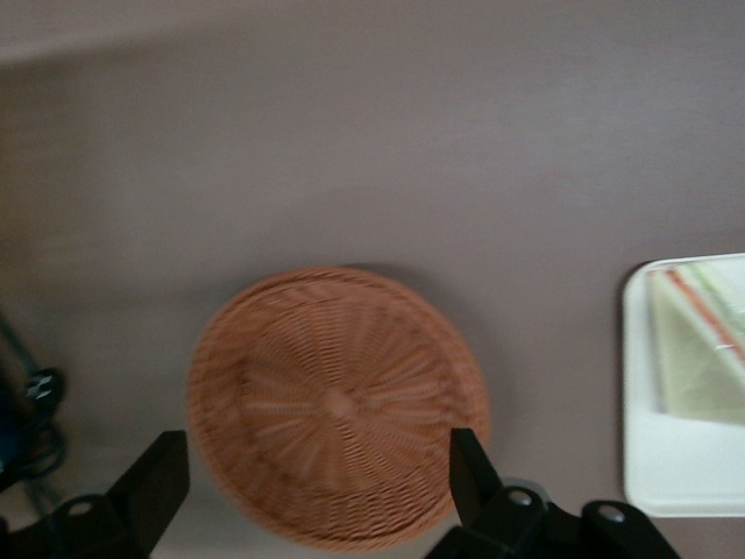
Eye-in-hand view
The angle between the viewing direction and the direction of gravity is 13°.
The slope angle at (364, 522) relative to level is 61°.
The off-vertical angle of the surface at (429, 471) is 56°.
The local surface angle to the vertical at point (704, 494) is 89°.
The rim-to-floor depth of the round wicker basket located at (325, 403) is 4.4 centimeters.
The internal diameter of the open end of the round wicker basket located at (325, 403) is 27.2 centimeters.
